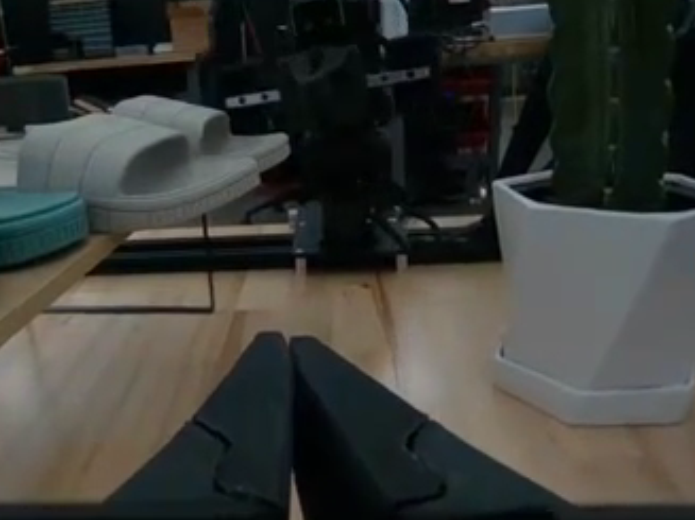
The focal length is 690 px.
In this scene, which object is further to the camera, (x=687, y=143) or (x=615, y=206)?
(x=687, y=143)

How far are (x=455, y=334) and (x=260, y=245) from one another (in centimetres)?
29.6

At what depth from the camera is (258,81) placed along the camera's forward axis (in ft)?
1.938

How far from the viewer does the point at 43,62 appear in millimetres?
4770

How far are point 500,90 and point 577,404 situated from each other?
342.9 centimetres

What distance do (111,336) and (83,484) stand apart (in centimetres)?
22.7

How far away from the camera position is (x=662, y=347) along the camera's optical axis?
1.483 ft

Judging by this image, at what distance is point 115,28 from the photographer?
4.804m

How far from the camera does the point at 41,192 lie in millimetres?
394

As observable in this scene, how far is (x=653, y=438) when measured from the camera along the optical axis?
0.457 m

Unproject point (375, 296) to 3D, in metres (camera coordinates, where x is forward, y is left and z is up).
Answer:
(0.689, -0.024, -0.035)

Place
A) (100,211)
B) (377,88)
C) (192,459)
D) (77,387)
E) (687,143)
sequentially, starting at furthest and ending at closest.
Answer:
(687,143), (377,88), (77,387), (100,211), (192,459)

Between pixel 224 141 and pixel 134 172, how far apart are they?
0.130m

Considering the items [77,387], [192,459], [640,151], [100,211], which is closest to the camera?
[192,459]

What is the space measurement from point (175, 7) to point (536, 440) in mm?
4592

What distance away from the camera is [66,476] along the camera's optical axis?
40.8 centimetres

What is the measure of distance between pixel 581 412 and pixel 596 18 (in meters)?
0.240

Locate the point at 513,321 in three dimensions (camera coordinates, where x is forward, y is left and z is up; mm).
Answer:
(495, -109, -42)

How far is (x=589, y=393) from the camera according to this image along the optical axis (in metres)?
0.460

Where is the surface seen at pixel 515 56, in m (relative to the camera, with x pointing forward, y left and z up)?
(2.440, -0.551, 0.688)

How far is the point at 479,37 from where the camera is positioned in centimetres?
249.7

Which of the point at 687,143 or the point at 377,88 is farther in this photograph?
the point at 687,143

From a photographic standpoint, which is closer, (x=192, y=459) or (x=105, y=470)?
(x=192, y=459)
